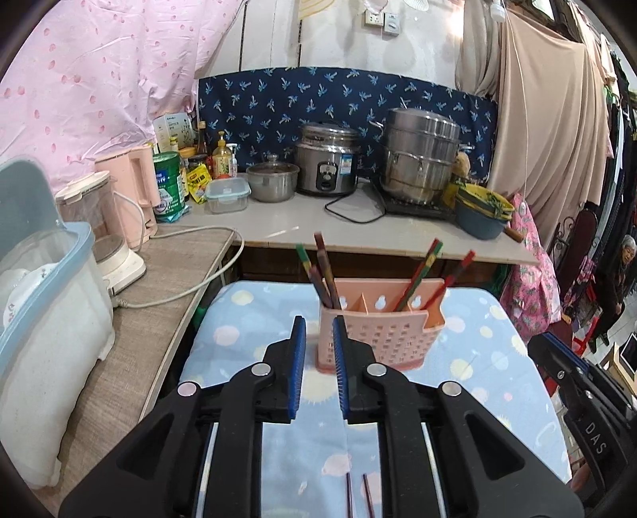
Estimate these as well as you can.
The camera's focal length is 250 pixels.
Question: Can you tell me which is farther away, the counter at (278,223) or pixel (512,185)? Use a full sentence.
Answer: Measured from the camera, the farther of the counter at (278,223) and pixel (512,185) is pixel (512,185).

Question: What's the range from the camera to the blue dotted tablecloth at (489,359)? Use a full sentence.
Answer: The depth of the blue dotted tablecloth at (489,359) is 36 cm.

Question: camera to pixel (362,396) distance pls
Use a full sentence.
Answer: In this image, the depth of pixel (362,396) is roughly 7 cm.

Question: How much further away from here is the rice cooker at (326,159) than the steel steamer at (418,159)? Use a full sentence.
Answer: The rice cooker at (326,159) sits deeper in the scene than the steel steamer at (418,159), by 10 cm.

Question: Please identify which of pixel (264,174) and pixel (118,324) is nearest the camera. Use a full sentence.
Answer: Pixel (264,174) and pixel (118,324) differ in depth, and the closer of them is pixel (118,324).

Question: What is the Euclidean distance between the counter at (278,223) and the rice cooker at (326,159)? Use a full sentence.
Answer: As the crow flies, the counter at (278,223) to the rice cooker at (326,159) is 29 cm.

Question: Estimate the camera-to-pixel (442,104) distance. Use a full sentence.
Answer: From where the picture was taken, pixel (442,104) is about 87 cm away.

